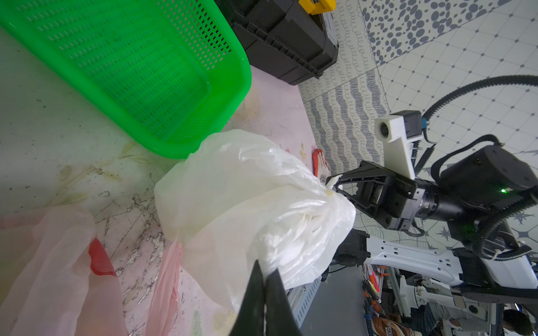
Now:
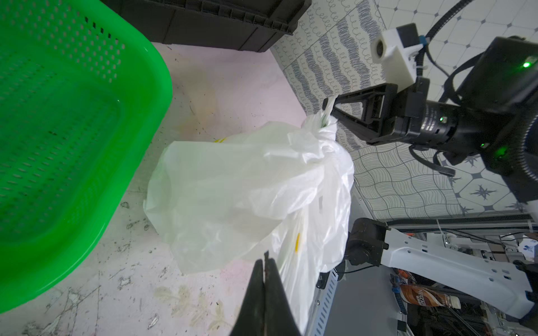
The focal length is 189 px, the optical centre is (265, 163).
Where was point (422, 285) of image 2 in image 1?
[391, 319]
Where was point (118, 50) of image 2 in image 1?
[224, 52]
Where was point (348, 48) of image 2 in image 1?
[355, 98]
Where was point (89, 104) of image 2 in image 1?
[191, 78]
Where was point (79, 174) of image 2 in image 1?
[178, 117]
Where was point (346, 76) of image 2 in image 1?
[350, 119]
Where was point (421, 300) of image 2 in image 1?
[389, 332]
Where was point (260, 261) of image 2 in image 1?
on the gripper
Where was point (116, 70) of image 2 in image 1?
[216, 63]
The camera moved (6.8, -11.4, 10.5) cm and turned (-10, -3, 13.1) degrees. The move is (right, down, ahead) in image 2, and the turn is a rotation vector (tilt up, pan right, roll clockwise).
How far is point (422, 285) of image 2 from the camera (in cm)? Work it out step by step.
Same point in image 1: (391, 319)
Lens distortion: small, but non-square pixels can throw off triangulation
Estimated depth ≈ 71.7 cm
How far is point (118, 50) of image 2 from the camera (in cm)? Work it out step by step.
Same point in image 1: (224, 52)
Lens distortion: small, but non-square pixels can throw off triangulation
Estimated depth ≈ 22.9 cm
